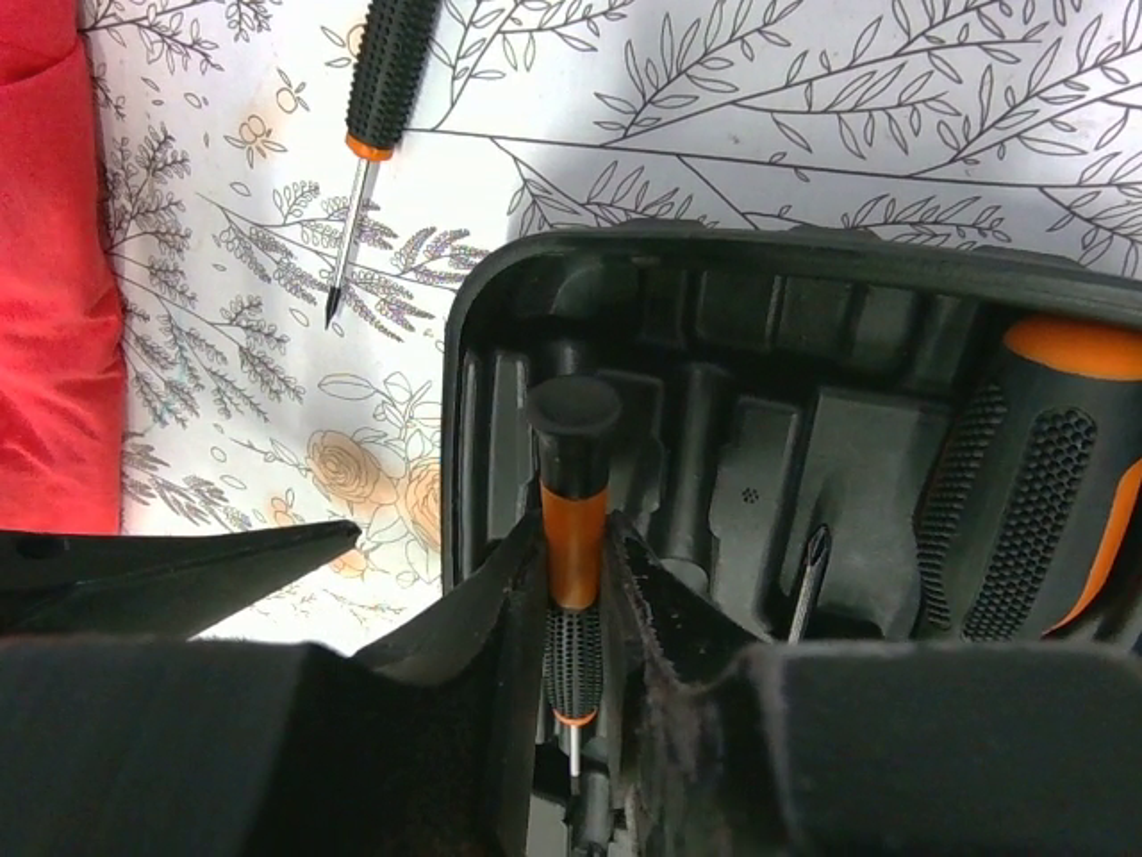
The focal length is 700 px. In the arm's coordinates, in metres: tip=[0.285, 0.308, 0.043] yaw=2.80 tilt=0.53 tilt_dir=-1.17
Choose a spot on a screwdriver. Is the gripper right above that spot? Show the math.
Screwdriver: at (389, 43)
Where the gripper would land: (629, 445)
Gap right in the image ≈ -0.050 m
Gap up in the image ≈ 0.092 m
Image right, in the arm's axes = (cos(yaw), sin(yaw)) = (cos(2.80), sin(2.80)) = (-0.942, 0.335)
Image up, in the arm's axes = (-sin(yaw), cos(yaw)) = (-0.335, -0.942)
Move = gap right × image right + gap up × image up = -0.050 × (-0.942, 0.335) + 0.092 × (-0.335, -0.942) = (0.016, -0.103) m
New position = tip + move = (0.285, 0.308) + (0.016, -0.103) = (0.301, 0.205) m
Distance to move = √(0.016² + (-0.103)²) = 0.104 m
Lined up (within 0.02 m)? 0.104 ≥ 0.02, so no
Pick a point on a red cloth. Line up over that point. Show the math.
Red cloth: at (61, 311)
Where the gripper would land: (629, 445)
Gap right in the image ≈ -0.178 m
Gap up in the image ≈ 0.022 m
Image right, in the arm's axes = (cos(yaw), sin(yaw)) = (cos(2.80), sin(2.80)) = (-0.942, 0.335)
Image up, in the arm's axes = (-sin(yaw), cos(yaw)) = (-0.335, -0.942)
Move = gap right × image right + gap up × image up = -0.178 × (-0.942, 0.335) + 0.022 × (-0.335, -0.942) = (0.160, -0.080) m
New position = tip + move = (0.285, 0.308) + (0.160, -0.080) = (0.445, 0.228) m
Distance to move = √(0.160² + (-0.080)²) = 0.179 m
Lined up before moving (within 0.02 m)? 0.179 ≥ 0.02, so no
